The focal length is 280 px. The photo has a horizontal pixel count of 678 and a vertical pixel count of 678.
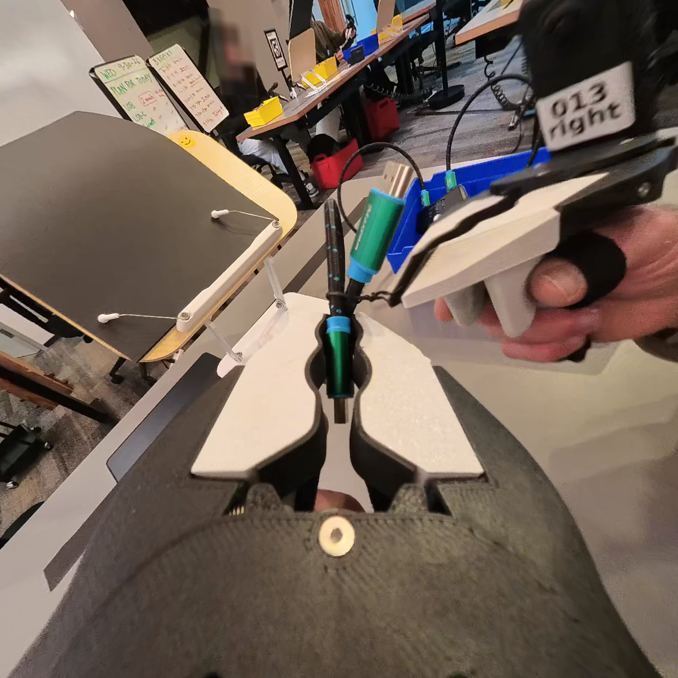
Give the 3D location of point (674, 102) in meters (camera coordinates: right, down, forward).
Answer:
(1.984, -1.401, 1.683)

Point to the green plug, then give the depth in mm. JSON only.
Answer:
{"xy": [375, 230], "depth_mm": 101}

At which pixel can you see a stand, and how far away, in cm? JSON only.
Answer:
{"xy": [227, 286], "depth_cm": 38.5}

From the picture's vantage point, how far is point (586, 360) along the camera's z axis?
12.47 inches

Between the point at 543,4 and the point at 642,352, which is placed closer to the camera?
the point at 543,4

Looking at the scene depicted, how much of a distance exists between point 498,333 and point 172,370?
0.634m

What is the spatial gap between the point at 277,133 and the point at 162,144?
220.6 centimetres

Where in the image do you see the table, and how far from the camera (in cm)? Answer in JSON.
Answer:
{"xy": [550, 422], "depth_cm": 29.1}

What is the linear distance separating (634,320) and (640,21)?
0.138 m

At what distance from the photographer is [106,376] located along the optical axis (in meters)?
2.128

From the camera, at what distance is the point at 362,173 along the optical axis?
109.41 inches

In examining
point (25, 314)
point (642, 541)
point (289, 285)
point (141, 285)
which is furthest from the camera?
point (25, 314)

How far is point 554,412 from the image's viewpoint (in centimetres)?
29.5

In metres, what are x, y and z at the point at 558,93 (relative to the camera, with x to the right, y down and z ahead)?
(0.119, -0.133, 0.154)

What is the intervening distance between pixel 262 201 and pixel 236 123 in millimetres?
2974

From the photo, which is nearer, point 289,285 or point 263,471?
point 263,471

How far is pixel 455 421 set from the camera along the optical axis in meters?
0.074

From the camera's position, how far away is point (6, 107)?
2.840m

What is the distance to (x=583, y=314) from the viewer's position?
15.8cm

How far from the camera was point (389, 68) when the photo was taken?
4102mm
